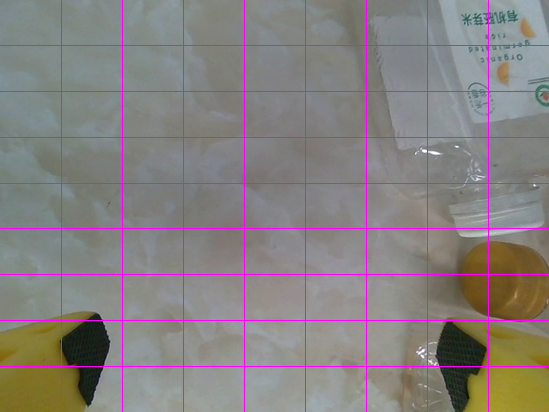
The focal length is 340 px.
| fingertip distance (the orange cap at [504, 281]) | 135 millimetres |
